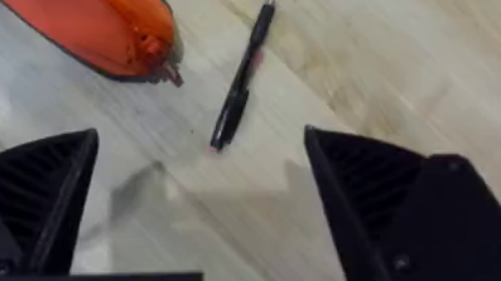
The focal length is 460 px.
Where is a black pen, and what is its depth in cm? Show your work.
Position in the image: (241, 74)
Edges: (217, 150), (274, 1)
Span in pixels = √((274 - 217)² + (150 - 1)²) = 160 px
Physical span ≈ 13.4 cm
Distance = focal length · physical span / span in pixels = 460 · 13.4 / 160 = 38.5 cm
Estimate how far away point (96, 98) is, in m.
0.375
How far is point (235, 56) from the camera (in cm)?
38.4
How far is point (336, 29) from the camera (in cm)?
39.0
